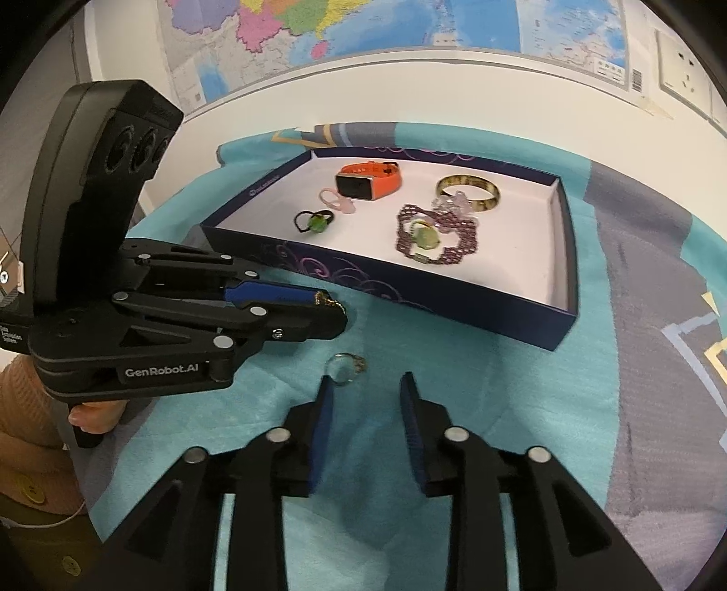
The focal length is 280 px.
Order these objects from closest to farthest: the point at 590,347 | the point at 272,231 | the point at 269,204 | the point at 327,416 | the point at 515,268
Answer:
the point at 327,416 < the point at 590,347 < the point at 515,268 < the point at 272,231 < the point at 269,204

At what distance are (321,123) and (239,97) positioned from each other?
8.64 inches

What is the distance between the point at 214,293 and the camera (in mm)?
135

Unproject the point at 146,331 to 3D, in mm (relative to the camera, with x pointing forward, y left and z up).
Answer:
(71, 72, -6)

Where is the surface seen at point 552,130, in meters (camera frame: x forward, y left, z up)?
(0.217, -0.219, 0.215)

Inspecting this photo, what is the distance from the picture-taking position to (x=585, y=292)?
0.147 meters

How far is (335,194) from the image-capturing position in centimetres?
26.5

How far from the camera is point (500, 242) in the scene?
0.612ft

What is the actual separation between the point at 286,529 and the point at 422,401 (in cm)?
8.3

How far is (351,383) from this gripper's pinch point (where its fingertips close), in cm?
1.1

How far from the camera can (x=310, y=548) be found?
8.5 centimetres

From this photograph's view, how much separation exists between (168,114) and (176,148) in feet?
2.750

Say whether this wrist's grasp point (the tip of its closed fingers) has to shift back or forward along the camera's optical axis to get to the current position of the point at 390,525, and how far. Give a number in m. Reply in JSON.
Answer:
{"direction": "back", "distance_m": 0.040}

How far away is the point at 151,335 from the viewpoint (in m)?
0.073

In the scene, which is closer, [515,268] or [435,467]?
[435,467]

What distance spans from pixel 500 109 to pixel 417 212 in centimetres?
20.6

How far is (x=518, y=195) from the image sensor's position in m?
0.227

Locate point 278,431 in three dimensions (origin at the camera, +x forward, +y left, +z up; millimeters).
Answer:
(76, 26, -35)

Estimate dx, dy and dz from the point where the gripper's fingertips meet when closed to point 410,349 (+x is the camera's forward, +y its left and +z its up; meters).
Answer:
(0.014, -0.023, 0.018)

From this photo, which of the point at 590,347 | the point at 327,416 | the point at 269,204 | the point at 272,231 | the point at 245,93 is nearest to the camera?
the point at 327,416

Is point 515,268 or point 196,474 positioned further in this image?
point 515,268

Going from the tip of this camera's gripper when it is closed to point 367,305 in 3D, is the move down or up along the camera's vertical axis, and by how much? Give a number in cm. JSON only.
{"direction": "up", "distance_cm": 4.2}

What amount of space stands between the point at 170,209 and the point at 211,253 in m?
0.354

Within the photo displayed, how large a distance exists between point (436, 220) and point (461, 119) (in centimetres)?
20.2

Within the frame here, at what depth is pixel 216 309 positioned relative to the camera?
10.0 centimetres

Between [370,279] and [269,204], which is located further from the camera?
[269,204]

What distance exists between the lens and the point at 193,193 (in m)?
0.388
